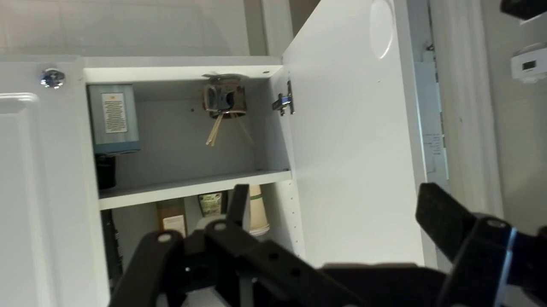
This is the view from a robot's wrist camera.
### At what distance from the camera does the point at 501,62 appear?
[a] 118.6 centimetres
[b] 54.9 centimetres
[a]

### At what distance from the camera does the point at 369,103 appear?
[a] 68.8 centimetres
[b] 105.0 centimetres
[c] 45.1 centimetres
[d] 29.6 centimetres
[c]

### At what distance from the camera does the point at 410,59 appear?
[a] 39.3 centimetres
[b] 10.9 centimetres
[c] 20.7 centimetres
[a]

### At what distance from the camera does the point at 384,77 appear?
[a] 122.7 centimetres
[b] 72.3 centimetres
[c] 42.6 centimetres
[c]

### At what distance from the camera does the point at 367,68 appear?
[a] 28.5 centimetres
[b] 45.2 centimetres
[b]

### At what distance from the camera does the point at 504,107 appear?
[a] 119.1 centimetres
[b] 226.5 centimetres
[a]

